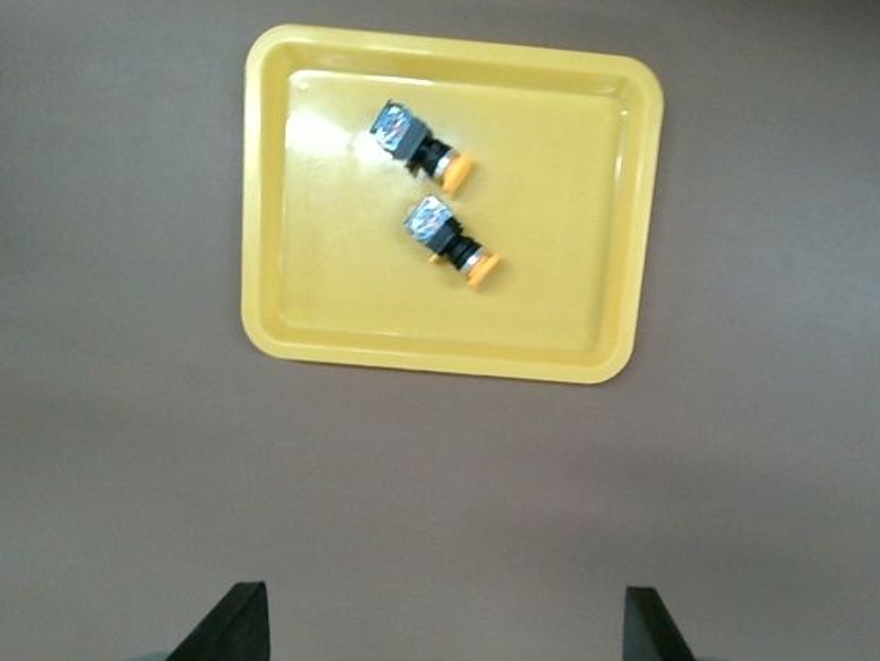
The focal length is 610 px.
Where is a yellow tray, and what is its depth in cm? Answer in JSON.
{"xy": [582, 204], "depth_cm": 52.0}
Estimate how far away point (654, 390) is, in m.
0.547
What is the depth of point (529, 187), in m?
0.517
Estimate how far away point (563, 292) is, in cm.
53.3
